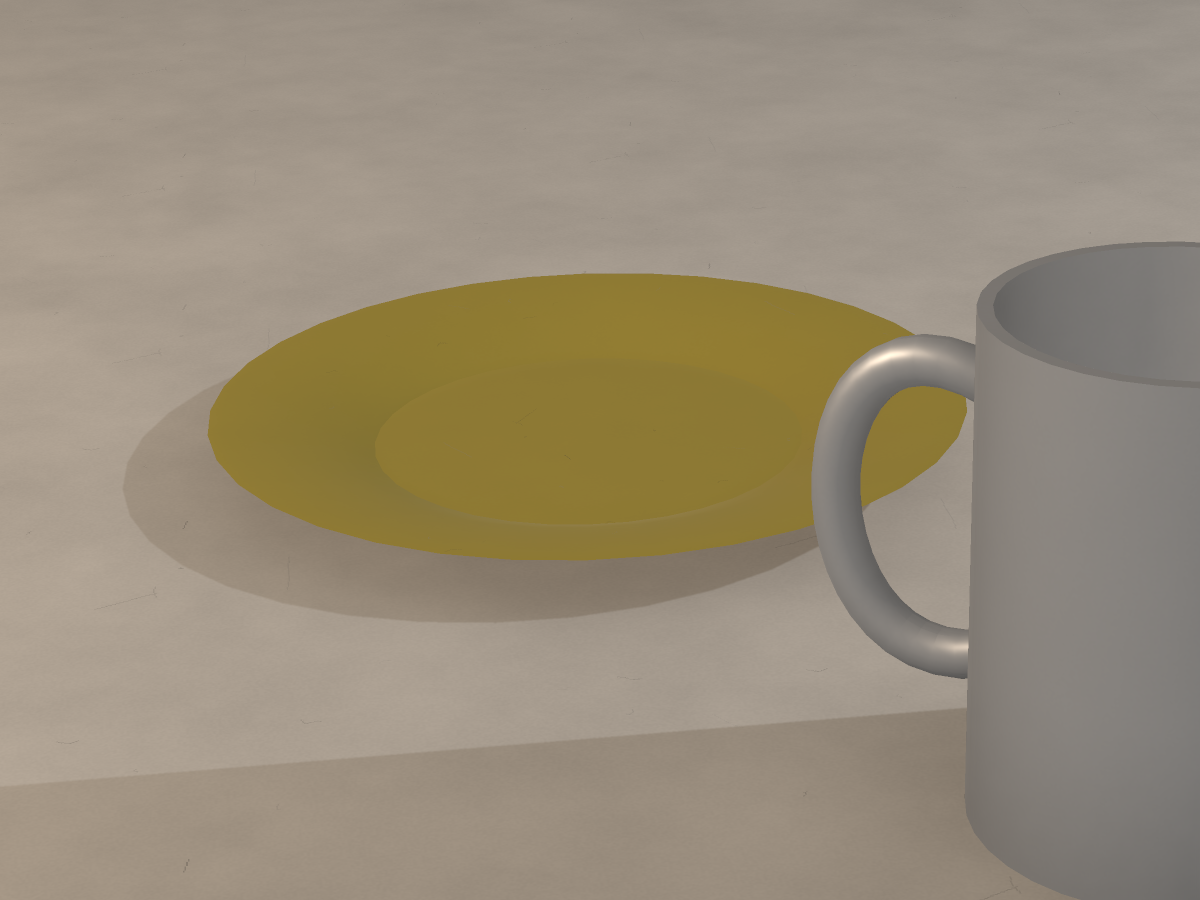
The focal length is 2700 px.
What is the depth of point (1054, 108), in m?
0.979
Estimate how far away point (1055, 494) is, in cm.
47.2
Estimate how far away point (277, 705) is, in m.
0.578
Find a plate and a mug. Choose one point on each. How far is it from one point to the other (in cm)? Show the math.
Plate: pixel (567, 416), depth ~ 71.2 cm
Mug: pixel (1059, 562), depth ~ 47.6 cm
Difference in the image plane ~ 9.4 cm
Depth difference = 71.2 - 47.6 = 23.6 cm
Straight-line distance = sqrt(difference in the image plane**2 + depth difference**2) = sqrt(9.4**2 + 23.6**2) = 25.4 cm
